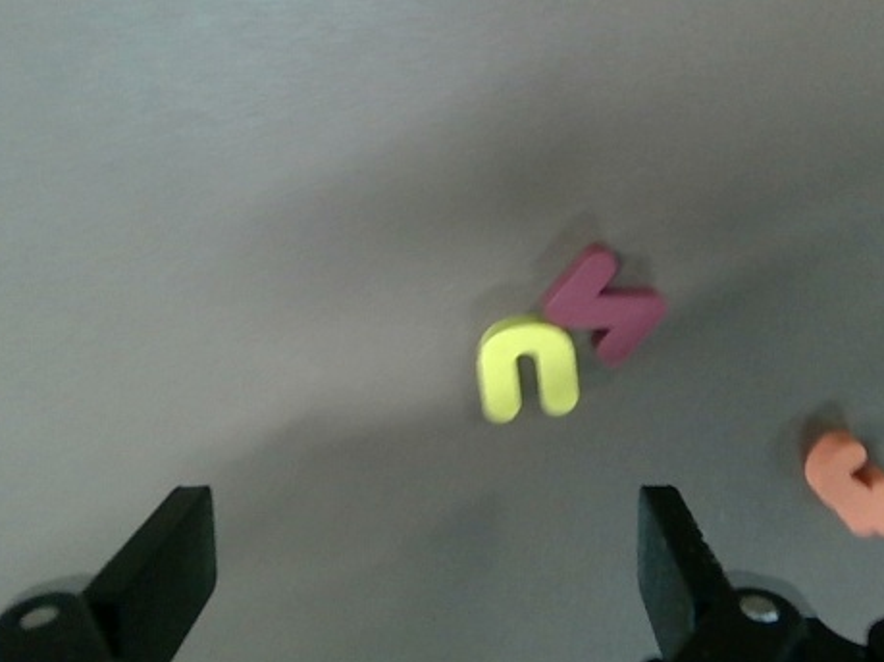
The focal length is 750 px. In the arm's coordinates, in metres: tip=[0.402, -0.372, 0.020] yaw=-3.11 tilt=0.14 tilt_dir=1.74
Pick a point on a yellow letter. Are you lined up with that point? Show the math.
Yellow letter: pixel (517, 337)
Where the gripper would land: (431, 440)
Offset right in the picture ≈ 0.022 m
Offset up in the picture ≈ 0.029 m
Picture right, in the arm's axes = (cos(yaw), sin(yaw)) = (cos(-3.11), sin(-3.11)) = (-1.000, -0.032)
Picture up, in the arm's axes = (-sin(yaw), cos(yaw)) = (0.032, -1.000)
Move = offset right * picture right + offset up * picture up = 0.022 * (-1.000, -0.032) + 0.029 * (0.032, -1.000) = (-0.021, -0.030) m
New position = tip + move = (0.402, -0.372) + (-0.021, -0.030) = (0.381, -0.402) m
Length of the move = sqrt((-0.021)^2 + (-0.030)^2) = 0.037 m
Lined up (within 0.02 m)? 0.037 >= 0.02, so no
